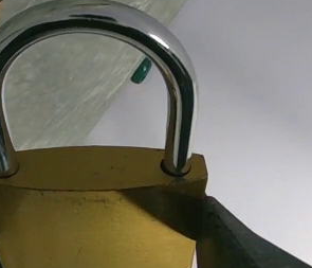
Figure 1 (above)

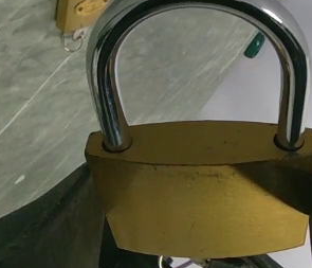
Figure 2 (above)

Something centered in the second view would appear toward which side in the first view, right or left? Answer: Left
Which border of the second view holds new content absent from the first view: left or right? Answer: Left
